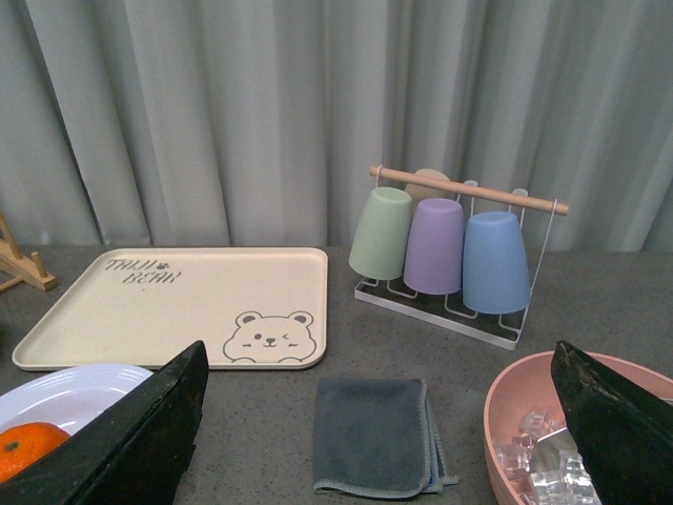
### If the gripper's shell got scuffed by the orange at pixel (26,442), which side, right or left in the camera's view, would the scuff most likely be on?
left

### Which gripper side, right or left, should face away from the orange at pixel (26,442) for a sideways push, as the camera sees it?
right

